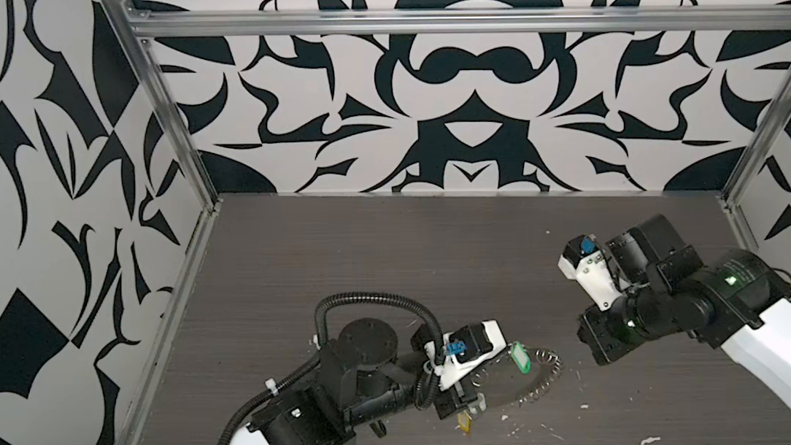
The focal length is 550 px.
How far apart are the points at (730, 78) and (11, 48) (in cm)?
115.8
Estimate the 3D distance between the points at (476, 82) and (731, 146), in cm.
57.5
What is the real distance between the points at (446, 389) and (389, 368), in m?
0.104
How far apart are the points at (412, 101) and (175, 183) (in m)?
0.522
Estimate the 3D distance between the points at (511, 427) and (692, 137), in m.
0.708
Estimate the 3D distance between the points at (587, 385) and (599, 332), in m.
0.345
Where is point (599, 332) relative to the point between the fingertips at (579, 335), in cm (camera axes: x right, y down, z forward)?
-0.2, -1.9, -10.3
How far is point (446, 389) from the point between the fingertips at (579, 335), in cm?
23.7
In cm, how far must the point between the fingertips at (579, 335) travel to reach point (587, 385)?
24.6
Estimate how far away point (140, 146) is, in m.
1.022
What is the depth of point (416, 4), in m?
0.932
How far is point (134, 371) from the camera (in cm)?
100.2
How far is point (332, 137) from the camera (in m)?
1.151
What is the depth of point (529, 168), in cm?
122.6
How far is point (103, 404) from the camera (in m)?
0.906
